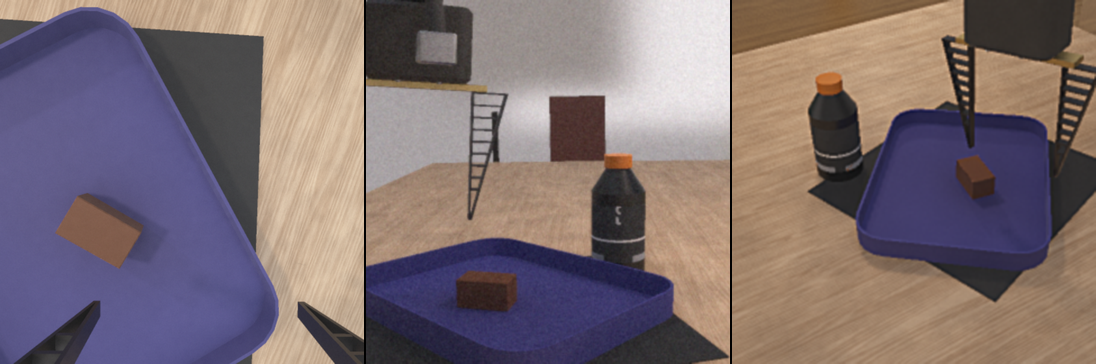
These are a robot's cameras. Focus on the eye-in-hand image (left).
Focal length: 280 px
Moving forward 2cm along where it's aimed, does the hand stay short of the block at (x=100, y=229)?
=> Yep
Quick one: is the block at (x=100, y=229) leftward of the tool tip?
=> Yep
